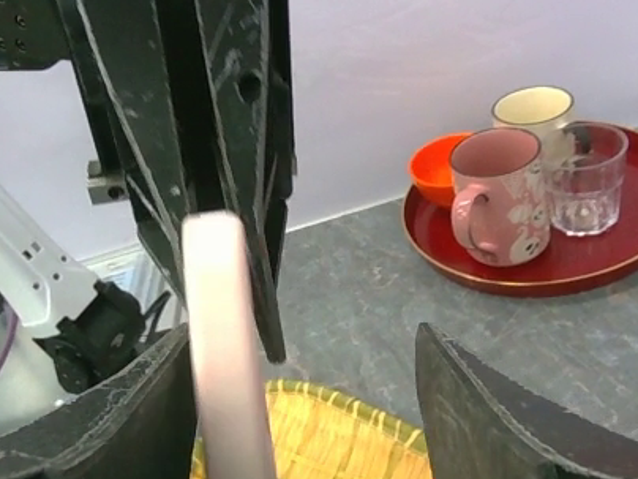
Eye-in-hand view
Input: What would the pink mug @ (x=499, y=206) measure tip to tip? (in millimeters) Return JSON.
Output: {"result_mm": 135}
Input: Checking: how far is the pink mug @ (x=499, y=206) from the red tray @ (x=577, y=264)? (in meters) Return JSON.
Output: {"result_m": 0.108}
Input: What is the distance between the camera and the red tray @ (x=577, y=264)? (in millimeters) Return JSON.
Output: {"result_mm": 608}
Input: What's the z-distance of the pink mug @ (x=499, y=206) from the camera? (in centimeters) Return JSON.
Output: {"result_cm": 57.6}
